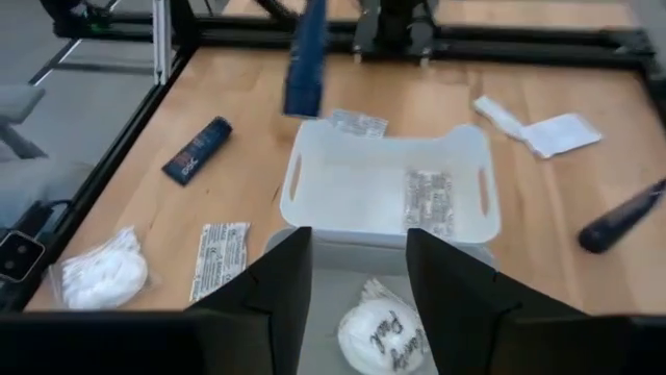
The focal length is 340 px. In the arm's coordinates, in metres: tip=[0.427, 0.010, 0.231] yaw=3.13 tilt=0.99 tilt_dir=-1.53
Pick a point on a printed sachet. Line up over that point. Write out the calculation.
Printed sachet: pixel (427, 198)
Spot straight below the gripper: (362, 358)
Gap right in the picture ≈ 0.084 m
Gap up in the picture ≈ 0.172 m
Picture right, in the arm's axes = (cos(yaw), sin(yaw)) = (cos(3.13), sin(3.13)) = (-1.000, 0.012)
Picture up, in the arm's axes = (-sin(yaw), cos(yaw)) = (-0.012, -1.000)
Move = gap right × picture right + gap up × picture up = 0.084 × (-1.000, 0.012) + 0.172 × (-0.012, -1.000) = (-0.086, -0.171) m
New position = tip + move = (0.427, 0.010) + (-0.086, -0.171) = (0.341, -0.161) m
Length of the move = √((-0.086)² + (-0.171)²) = 0.191 m
Lined up before moving (within 0.02 m)? 0.191 ≥ 0.02, so no
